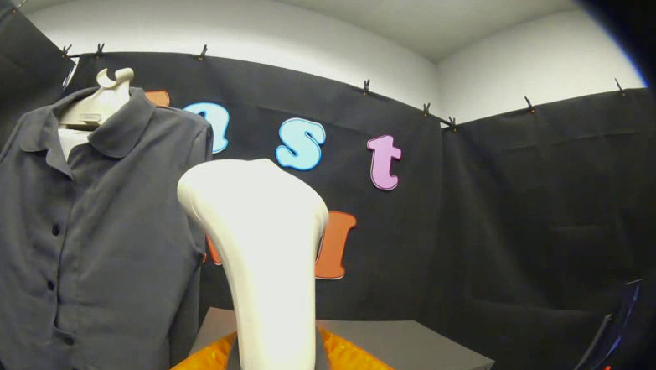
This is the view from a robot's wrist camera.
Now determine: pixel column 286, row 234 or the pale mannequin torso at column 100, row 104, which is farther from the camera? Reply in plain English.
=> Farther: the pale mannequin torso at column 100, row 104
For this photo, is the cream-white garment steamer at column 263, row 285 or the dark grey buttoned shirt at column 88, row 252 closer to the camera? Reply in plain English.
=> It looks like the cream-white garment steamer is nearer.
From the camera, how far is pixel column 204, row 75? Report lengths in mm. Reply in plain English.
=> Looks like 1121 mm.
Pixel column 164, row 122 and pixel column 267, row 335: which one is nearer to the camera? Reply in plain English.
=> Pixel column 267, row 335, it seems.
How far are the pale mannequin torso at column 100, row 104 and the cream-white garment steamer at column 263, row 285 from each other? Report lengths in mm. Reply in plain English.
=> ~499 mm
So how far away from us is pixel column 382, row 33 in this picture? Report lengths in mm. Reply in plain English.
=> About 2456 mm from the camera.
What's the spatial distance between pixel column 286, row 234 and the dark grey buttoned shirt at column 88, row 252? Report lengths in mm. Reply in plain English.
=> Just about 357 mm.
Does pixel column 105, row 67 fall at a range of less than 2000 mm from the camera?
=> Yes
